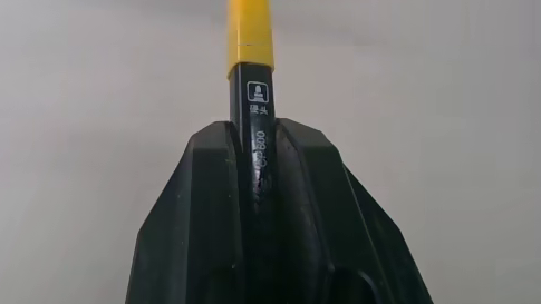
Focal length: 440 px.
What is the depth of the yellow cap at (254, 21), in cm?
11.8
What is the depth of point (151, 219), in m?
0.067
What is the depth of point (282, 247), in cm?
7.4
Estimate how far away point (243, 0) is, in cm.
11.6
